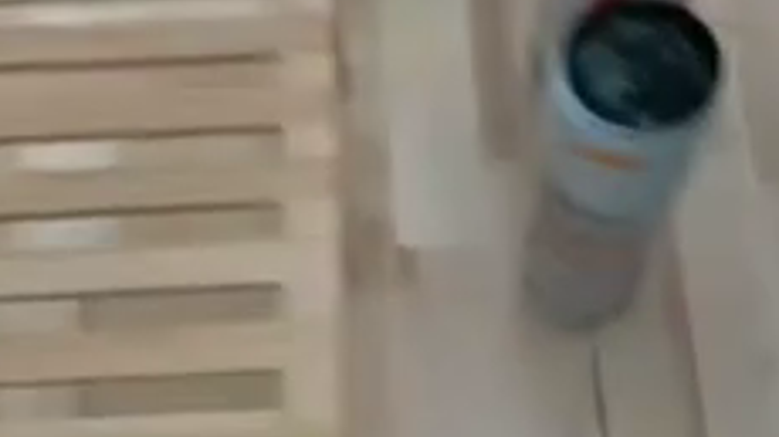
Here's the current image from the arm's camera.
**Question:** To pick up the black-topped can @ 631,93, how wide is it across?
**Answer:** Best guess: 2.0in.

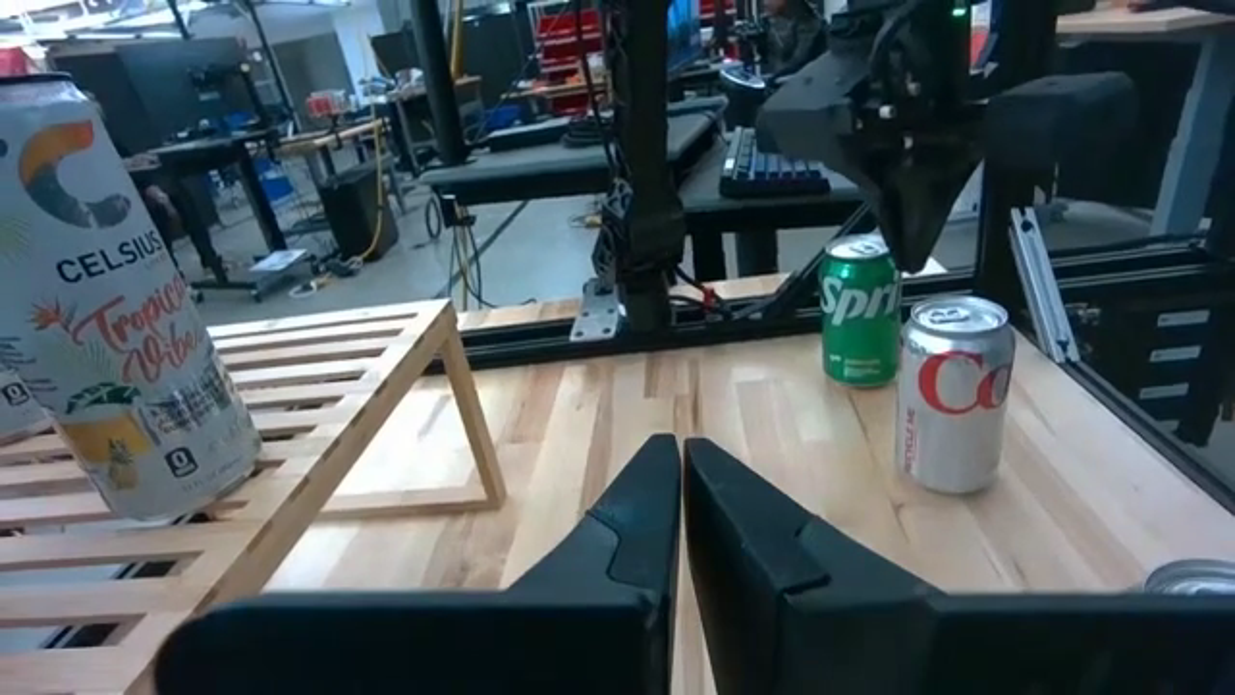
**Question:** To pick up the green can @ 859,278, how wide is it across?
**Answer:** Best guess: 2.4in.

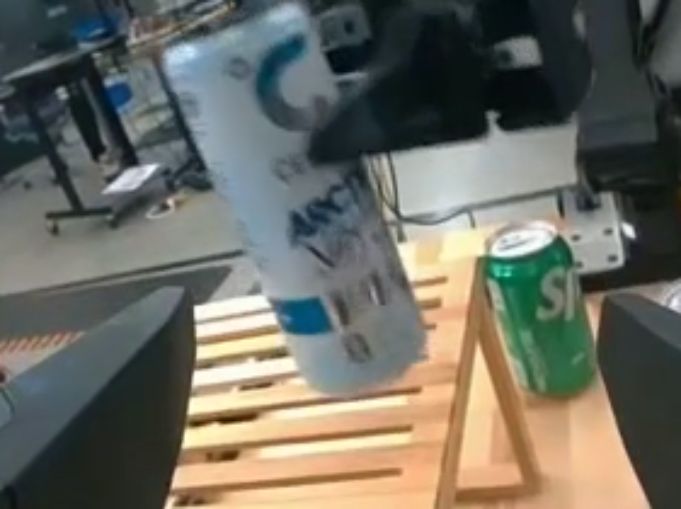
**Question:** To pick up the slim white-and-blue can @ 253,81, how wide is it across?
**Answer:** Best guess: 2.0in.

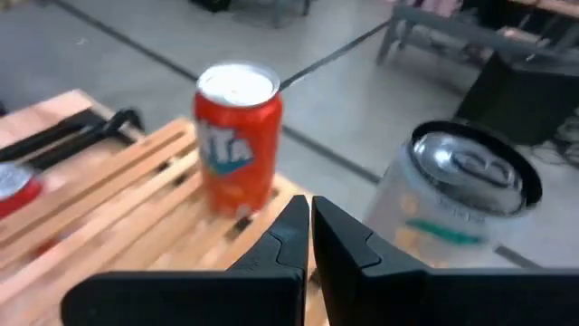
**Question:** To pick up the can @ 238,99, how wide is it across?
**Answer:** Best guess: 2.2in.

